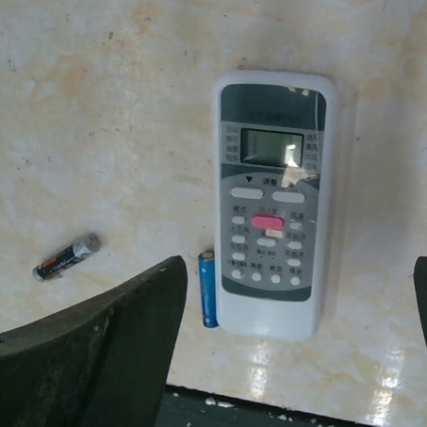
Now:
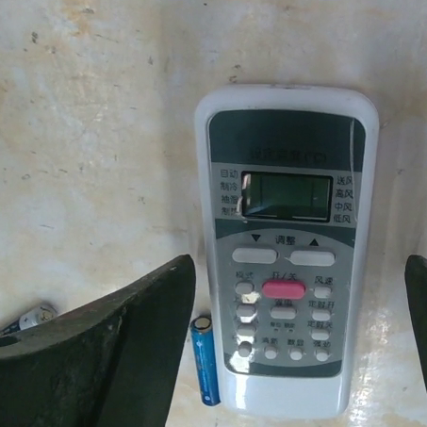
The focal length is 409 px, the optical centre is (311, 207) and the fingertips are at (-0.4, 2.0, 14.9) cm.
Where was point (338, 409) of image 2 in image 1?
[310, 333]
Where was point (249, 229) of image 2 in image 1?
[244, 172]
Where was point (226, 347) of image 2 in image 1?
[223, 270]
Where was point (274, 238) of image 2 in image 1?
[262, 179]
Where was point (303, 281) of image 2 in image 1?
[282, 215]
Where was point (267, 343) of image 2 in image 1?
[254, 268]
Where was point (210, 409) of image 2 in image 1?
[209, 334]
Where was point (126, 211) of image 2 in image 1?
[159, 162]
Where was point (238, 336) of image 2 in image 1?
[232, 261]
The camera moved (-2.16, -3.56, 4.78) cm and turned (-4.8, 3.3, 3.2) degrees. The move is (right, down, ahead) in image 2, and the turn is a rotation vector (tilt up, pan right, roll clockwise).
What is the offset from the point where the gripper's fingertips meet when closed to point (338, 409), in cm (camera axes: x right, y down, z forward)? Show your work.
Same point in image 1: (310, 333)
Lens distortion: small
Without the rotation = (310, 333) rotated by (4.8, -3.3, -3.2) degrees = (293, 297)
Disparity in y = 297 − 409 = -112 px
Pixels from centre = 297 − 207 = 90 px
Depth = (focal length × move down − pixels from centre × move ahead) ÷ disparity = (409 × (-3.56) − 90 × 4.78) ÷ (-112) = (-1456.04 − 430.2) ÷ (-112) = -1886.24 ÷ (-112) = 16.8 cm
Right of the camera = (x − centre x) × depth ÷ focal length = (338 − 311) × 16.8 ÷ 409 = 1.1 cm
Down from the camera = (y − centre y) × depth ÷ focal length = (409 − 207) × 16.8 ÷ 409 = 8.3 cm
Offset = (right, down, depth) − fingertips = (1.1, 8.3, 16.8) − (-0.4, 2.0, 14.9) = (1.5, 6.3, 1.9) cm
Would closing now pinch that exact spot? no
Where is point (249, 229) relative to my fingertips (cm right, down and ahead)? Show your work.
Same point in image 1: (244, 172)
Lens distortion: small
Without the rotation = (244, 172) rotated by (4.8, -3.3, -3.2) degrees = (216, 141)
Disparity in y = 141 − 229 = -88 px
Pixels from centre = 141 − 207 = -66 px
Depth = (focal length × move down − pixels from centre × move ahead) ÷ disparity = (409 × (-3.56) − (-66) × 4.78) ÷ (-88) = (-1456.04 − (-315.48)) ÷ (-88) = -1140.56 ÷ (-88) = 13.0 cm
Right of the camera = (x − centre x) × depth ÷ focal length = (249 − 311) × 13.0 ÷ 409 = -2.0 cm
Down from the camera = (y − centre y) × depth ÷ focal length = (229 − 207) × 13.0 ÷ 409 = 0.7 cm
Offset = (right, down, depth) − fingertips = (-2.0, 0.7, 13.0) − (-0.4, 2.0, 14.9) = (-1.6, -1.3, -1.9) cm
Would closing now pinch that exact spot? no
